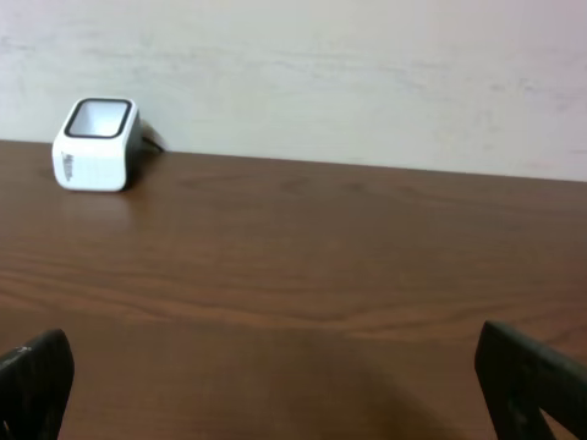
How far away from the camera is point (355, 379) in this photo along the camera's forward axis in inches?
11.14

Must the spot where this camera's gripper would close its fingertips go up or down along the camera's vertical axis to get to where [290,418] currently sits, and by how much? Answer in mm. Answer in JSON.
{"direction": "down", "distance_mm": 92}

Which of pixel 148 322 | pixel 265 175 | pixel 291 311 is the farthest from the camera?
pixel 265 175

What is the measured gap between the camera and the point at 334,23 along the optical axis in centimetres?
49.9

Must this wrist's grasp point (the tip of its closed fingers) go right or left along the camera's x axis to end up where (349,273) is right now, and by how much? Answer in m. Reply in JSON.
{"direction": "right", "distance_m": 0.059}

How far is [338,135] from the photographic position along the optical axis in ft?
1.894

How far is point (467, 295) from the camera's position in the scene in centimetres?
37.1

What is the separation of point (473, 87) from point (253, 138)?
30.6cm

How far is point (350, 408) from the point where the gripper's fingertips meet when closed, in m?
0.196

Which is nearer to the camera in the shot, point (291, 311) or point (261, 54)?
point (291, 311)

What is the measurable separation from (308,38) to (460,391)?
0.428 metres

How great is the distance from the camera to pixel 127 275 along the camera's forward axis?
0.354m

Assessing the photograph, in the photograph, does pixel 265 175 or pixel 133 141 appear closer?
pixel 133 141

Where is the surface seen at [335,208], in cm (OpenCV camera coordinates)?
(5.0, -1.4, 48.7)

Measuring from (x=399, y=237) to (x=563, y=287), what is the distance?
0.156 m

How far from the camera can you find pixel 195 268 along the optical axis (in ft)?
1.216

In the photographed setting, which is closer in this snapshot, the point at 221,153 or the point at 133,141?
the point at 133,141

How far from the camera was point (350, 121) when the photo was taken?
566 mm

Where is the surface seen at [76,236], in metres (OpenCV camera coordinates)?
(-0.226, 0.017, 0.398)

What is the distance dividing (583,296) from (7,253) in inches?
21.52

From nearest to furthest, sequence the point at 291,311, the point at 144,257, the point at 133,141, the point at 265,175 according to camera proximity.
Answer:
the point at 291,311 < the point at 144,257 < the point at 133,141 < the point at 265,175

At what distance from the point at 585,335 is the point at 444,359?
130 millimetres

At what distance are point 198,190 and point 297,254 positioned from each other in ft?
0.574

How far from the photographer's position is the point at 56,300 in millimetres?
321

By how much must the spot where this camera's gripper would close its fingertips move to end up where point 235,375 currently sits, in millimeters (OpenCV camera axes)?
(-34, 75, 181)

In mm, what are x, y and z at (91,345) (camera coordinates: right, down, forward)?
(-151, 94, 286)

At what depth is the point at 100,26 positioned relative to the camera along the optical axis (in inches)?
19.63
